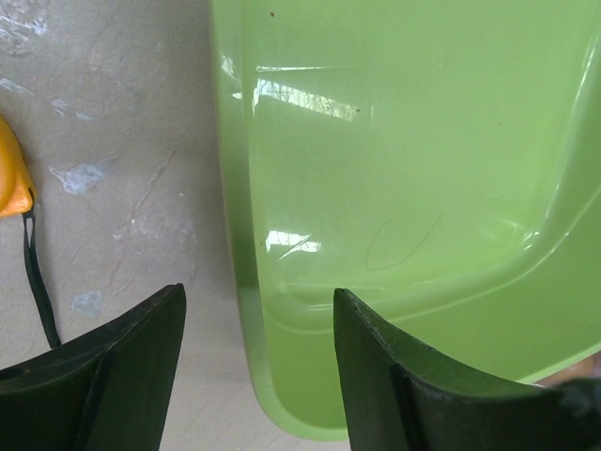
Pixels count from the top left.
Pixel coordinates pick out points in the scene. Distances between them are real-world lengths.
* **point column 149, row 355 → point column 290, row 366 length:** 12.6 centimetres
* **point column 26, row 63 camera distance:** 15.9 centimetres
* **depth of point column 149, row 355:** 10.4 centimetres
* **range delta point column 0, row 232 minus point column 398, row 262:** -9.9 centimetres
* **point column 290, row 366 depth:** 21.8 centimetres
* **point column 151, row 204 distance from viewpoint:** 20.2 centimetres
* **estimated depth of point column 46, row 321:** 20.1 centimetres
